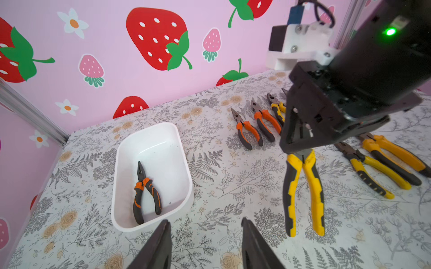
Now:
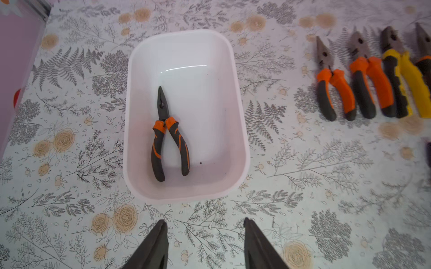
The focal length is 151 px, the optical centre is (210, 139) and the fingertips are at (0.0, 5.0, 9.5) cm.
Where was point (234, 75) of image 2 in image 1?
[179, 142]
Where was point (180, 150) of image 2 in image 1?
[153, 196]
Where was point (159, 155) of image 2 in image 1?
[139, 205]
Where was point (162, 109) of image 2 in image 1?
[140, 174]
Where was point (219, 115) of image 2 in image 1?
[180, 168]
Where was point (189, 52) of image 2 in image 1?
[155, 136]
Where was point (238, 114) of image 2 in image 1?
[183, 162]
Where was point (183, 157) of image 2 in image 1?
[155, 200]
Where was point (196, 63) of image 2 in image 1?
[161, 141]
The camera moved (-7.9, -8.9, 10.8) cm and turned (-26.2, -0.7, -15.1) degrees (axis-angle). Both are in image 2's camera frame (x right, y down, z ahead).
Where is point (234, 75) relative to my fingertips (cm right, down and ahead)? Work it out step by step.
Match in image 1: (179, 142)
Lens distortion: small
Corrected for the turn = (179, 142) rotated by (26.2, 0.7, 15.1) degrees = (188, 60)
Parallax in x = 188 − 234 = -46 px
Pixels from centre = 188 − 210 = -22 px
Depth = (focal length × move right − pixels from centre × move ahead) ÷ parallax = (151 × (-7.9) − (-22) × 10.8) ÷ (-46) = (-1192.9 − (-237.6)) ÷ (-46) = -955.3 ÷ (-46) = 20.8 cm
Right of the camera ≈ 3.3 cm
Down from the camera ≈ -8.2 cm
Offset = (right, down, depth) − fingertips = (3.3, -8.2, 20.8) − (0.0, 5.0, 9.5) = (3.3, -13.2, 11.3) cm
Between the fingers? no
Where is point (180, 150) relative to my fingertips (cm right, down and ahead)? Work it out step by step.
Match in image 1: (153, 196)
Lens distortion: small, but non-square pixels can throw off triangulation
Depth by eye ≈ 23.0 cm
Right of the camera = (x − centre x) × depth ÷ focal length = (180 − 210) × 23.0 ÷ 151 = -4.6 cm
Down from the camera = (y − centre y) × depth ÷ focal length = (150 − 139) × 23.0 ÷ 151 = 1.7 cm
Offset = (right, down, depth) − fingertips = (-4.6, 1.7, 23.0) − (0.0, 5.0, 9.5) = (-4.6, -3.3, 13.5) cm
Between the fingers? no
